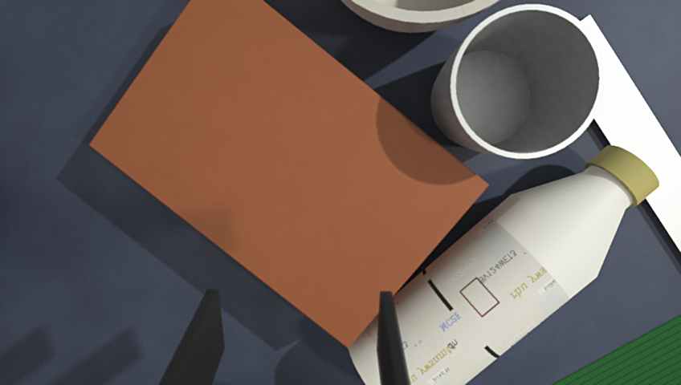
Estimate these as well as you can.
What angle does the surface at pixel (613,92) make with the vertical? 90 degrees.
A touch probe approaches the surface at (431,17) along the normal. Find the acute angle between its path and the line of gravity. 0 degrees.
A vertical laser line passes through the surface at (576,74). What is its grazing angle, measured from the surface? 1 degree.
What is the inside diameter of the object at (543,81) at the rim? 56 millimetres.
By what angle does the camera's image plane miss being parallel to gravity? 83 degrees.
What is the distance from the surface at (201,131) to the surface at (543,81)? 170 millimetres.
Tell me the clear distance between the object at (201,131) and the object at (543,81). 7 millimetres.
